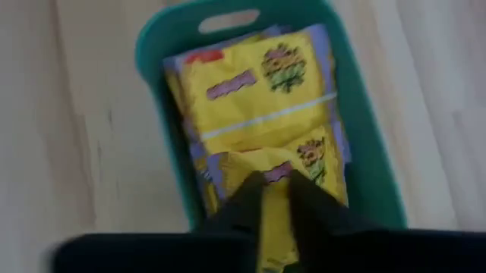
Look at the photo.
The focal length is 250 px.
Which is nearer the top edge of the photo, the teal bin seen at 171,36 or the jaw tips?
The teal bin seen at 171,36 is closer to the top edge than the jaw tips.

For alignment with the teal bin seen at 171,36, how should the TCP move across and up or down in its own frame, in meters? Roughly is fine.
It's 0.05 meters to the left and 0.06 meters up.

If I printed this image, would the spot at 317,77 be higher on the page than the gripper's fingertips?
Yes.

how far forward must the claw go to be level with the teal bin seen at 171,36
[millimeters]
About 40 millimeters, forward only.

